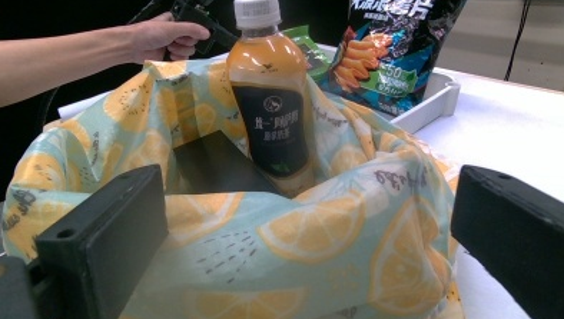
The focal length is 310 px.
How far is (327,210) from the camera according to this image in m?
0.099

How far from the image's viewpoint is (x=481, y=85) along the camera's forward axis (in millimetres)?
426

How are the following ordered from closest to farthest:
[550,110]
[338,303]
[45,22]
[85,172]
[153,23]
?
[338,303]
[85,172]
[550,110]
[153,23]
[45,22]

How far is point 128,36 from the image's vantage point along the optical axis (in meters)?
0.450

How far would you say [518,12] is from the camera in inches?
46.44

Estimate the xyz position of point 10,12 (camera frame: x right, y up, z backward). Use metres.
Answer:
(-0.836, 0.455, -0.943)

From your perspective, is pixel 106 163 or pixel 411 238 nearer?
pixel 411 238

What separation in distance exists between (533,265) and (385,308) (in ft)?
0.170

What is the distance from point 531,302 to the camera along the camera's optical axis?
2.82 inches

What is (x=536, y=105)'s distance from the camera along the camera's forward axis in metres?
0.367

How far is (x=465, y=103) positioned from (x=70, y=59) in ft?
1.715

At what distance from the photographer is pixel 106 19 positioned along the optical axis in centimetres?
108.7

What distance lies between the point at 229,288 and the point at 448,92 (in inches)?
13.82

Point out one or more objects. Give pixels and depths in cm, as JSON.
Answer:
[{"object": "orange drink bottle", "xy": [266, 83], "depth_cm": 21.4}]

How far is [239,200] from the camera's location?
10.4cm

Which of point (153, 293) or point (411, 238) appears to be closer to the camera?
point (153, 293)

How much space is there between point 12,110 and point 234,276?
1552mm

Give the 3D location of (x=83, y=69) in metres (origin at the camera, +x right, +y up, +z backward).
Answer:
(-0.281, 0.128, -0.435)
